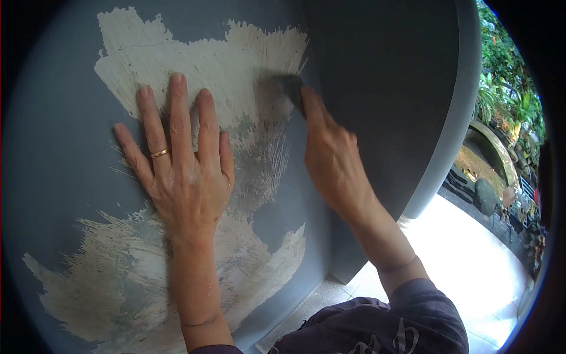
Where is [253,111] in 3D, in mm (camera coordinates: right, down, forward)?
(-26, -88, 203)

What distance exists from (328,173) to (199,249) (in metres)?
0.161

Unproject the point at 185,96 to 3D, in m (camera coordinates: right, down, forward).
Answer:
(-0.076, -0.075, 0.126)

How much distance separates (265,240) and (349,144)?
10.32 inches

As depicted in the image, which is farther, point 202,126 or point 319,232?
point 319,232

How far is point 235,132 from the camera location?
0.201 meters

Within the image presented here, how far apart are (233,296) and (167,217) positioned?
33.3 centimetres

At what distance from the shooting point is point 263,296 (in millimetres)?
530

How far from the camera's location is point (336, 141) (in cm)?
17.6

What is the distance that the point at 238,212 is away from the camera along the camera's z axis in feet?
0.876

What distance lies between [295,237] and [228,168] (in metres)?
0.342

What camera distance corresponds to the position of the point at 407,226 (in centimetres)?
134.0

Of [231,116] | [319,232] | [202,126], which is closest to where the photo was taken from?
[202,126]

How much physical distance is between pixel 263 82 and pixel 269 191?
17.0 cm

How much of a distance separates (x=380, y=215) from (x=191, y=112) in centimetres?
24.3

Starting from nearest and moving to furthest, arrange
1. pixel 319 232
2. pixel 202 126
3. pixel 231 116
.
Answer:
pixel 202 126 → pixel 231 116 → pixel 319 232

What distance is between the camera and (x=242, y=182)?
0.802 ft

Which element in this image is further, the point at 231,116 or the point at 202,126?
the point at 231,116

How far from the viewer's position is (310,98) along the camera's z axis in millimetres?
197

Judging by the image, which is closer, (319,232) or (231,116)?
(231,116)

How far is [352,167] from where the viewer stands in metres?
0.182

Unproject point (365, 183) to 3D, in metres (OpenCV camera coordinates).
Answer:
(0.102, -0.002, 0.188)

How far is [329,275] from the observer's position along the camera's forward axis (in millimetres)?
1450
